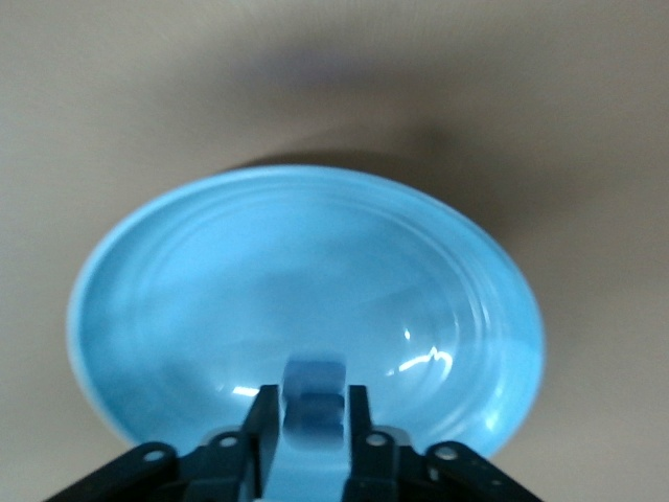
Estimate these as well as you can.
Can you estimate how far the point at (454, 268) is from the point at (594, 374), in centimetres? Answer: 10.9
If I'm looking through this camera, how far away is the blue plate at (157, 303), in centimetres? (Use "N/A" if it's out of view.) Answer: 17.7
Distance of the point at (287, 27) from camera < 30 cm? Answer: Yes
